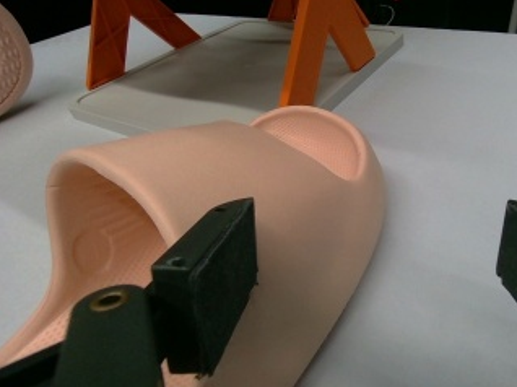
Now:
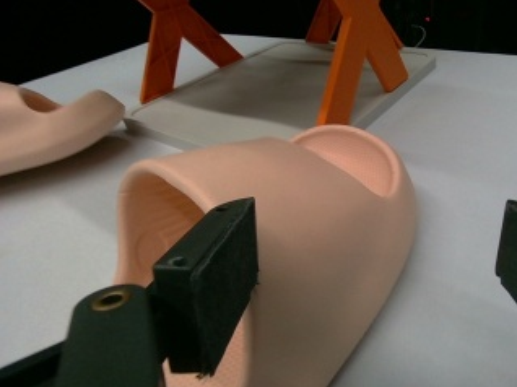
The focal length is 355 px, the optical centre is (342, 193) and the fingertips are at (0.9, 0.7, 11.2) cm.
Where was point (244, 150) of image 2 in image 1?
[194, 135]
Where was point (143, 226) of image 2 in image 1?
[82, 223]
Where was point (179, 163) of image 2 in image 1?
[114, 152]
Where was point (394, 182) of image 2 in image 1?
[360, 165]
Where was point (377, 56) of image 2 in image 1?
[342, 33]
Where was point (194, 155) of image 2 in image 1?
[133, 142]
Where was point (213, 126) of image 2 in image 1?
[168, 111]
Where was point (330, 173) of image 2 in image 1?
[290, 157]
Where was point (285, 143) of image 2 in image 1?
[242, 127]
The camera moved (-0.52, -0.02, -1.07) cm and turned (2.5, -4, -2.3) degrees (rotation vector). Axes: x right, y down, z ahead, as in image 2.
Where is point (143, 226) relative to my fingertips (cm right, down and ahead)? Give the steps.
Same point in image 1: (82, 223)
Lens distortion: small
Corrected for the turn = (82, 223) rotated by (-2.5, 4, 2.3) degrees = (116, 227)
Shift in x = 116 - 143 = -27 px
Pixels from centre = 116 - 342 = -226 px
Depth = (focal length * move right - pixels from centre * move ahead) / shift = (355 * (-0.52) - (-226) * (-1.07)) / (-27) = (-184.6 - 241.82) / (-27) = -426.42 / (-27) = 15.8 cm
Right of the camera = (x - centre x) * depth / focal length = (143 - 342) * 15.8 / 355 = -8.9 cm
Down from the camera = (y - centre y) * depth / focal length = (226 - 193) * 15.8 / 355 = 1.5 cm
Offset = (right, down, depth) - fingertips = (-8.9, 1.5, 15.8) - (0.9, 0.7, 11.2) = (-9.8, 0.8, 4.6) cm
Is that point where the fingertips would close? no
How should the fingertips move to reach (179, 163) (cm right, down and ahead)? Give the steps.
Same point in image 1: (114, 152)
Lens distortion: small
Corrected for the turn = (114, 152) rotated by (-2.5, 4, 2.3) degrees = (150, 161)
Shift in x = 150 - 179 = -29 px
Pixels from centre = 150 - 342 = -192 px
Depth = (focal length * move right - pixels from centre * move ahead) / shift = (355 * (-0.52) - (-192) * (-1.07)) / (-29) = (-184.6 - 205.44) / (-29) = -390.04 / (-29) = 13.4 cm
Right of the camera = (x - centre x) * depth / focal length = (179 - 342) * 13.4 / 355 = -6.2 cm
Down from the camera = (y - centre y) * depth / focal length = (163 - 193) * 13.4 / 355 = -1.1 cm
Offset = (right, down, depth) - fingertips = (-6.2, -1.1, 13.4) - (0.9, 0.7, 11.2) = (-7.1, -1.8, 2.2) cm
Is that point where the fingertips would close? no
